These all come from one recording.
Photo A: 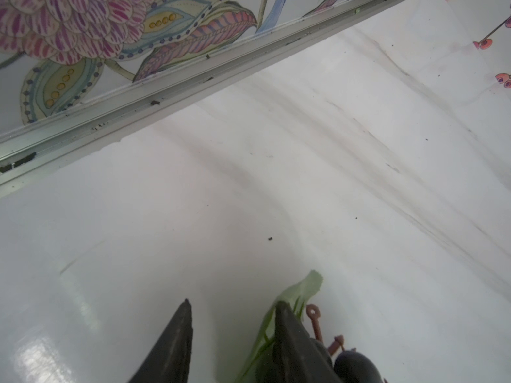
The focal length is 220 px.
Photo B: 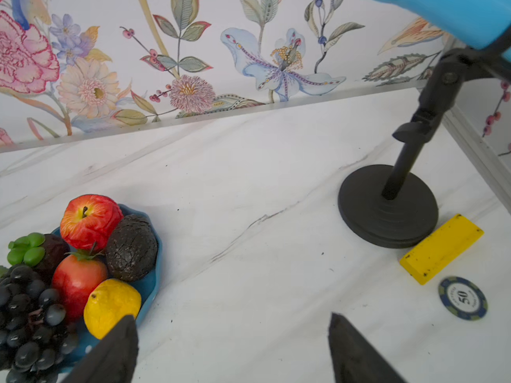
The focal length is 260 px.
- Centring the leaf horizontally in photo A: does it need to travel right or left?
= right
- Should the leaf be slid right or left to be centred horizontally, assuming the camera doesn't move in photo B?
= right
